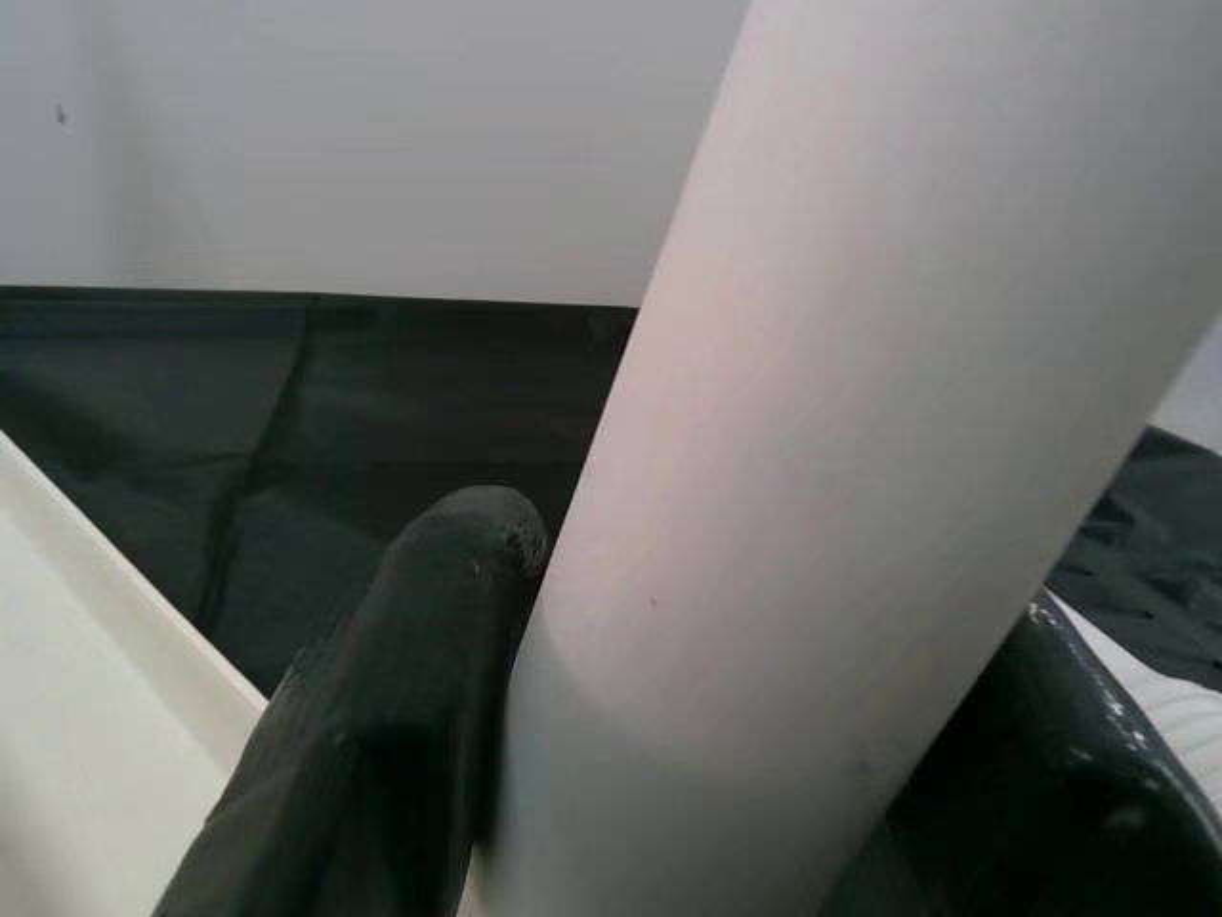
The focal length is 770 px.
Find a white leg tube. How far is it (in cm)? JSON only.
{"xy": [940, 276], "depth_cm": 5.5}
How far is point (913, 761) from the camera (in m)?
0.062
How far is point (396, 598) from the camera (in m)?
0.064
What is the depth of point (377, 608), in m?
0.064
